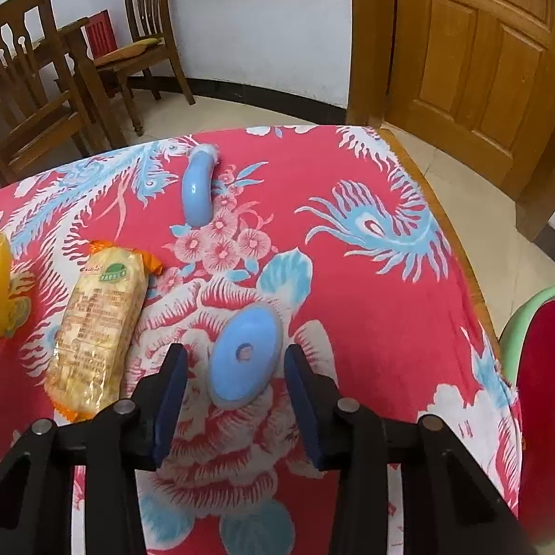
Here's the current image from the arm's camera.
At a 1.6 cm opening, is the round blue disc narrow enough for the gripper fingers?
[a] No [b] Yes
a
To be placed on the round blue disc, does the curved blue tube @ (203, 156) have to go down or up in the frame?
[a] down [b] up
a
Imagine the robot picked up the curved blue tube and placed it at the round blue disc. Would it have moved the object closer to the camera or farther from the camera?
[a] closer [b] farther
a
